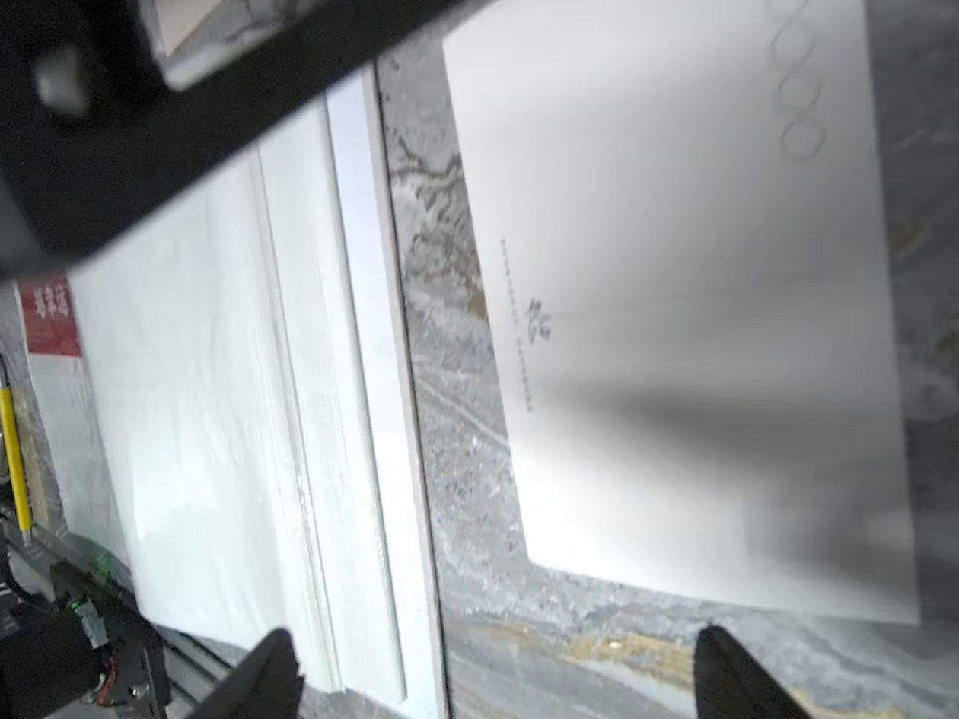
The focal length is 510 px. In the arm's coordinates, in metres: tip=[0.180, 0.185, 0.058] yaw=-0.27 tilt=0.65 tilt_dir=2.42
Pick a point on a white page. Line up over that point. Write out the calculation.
White page: pixel (661, 83)
Going straight down, the gripper lands at: (616, 535)
Error right in the picture ~ 0.006 m
Error up in the picture ~ 0.104 m
Picture right, in the arm's axes = (cos(yaw), sin(yaw)) = (cos(-0.27), sin(-0.27)) = (0.964, -0.267)
Picture up, in the arm's axes = (-sin(yaw), cos(yaw)) = (0.267, 0.964)
Move = error right * picture right + error up * picture up = 0.006 * (0.964, -0.267) + 0.104 * (0.267, 0.964) = (0.034, 0.099) m
Target = tip + move = (0.180, 0.185) + (0.034, 0.099) = (0.214, 0.284) m
Length of the move = sqrt(0.034**2 + 0.099**2) = 0.105 m
Already lined up (within 0.02 m)? 0.105 >= 0.02, so no
